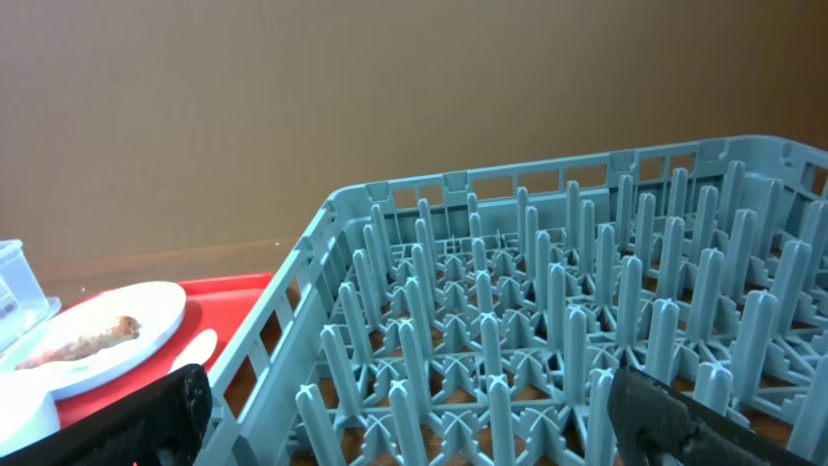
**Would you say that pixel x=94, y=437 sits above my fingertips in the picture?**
no

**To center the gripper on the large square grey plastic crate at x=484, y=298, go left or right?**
right

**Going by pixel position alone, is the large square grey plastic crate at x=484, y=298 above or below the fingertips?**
above

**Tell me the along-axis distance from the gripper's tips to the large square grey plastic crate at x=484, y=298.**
around 249mm

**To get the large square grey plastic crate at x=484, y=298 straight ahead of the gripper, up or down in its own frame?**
down

